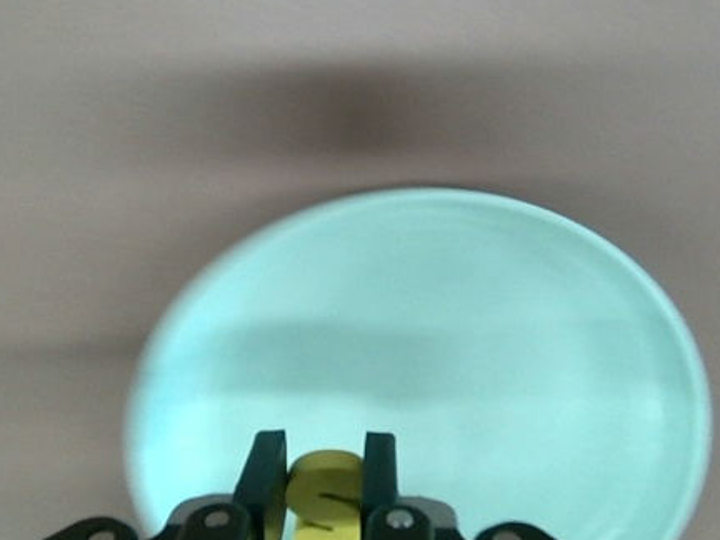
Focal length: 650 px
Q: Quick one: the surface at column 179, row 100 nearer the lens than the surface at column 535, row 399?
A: Yes.
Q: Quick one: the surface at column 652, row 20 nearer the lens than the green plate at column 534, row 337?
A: Yes.
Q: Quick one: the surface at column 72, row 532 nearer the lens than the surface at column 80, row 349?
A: Yes.
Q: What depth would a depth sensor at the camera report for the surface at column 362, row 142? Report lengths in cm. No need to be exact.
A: 22 centimetres.
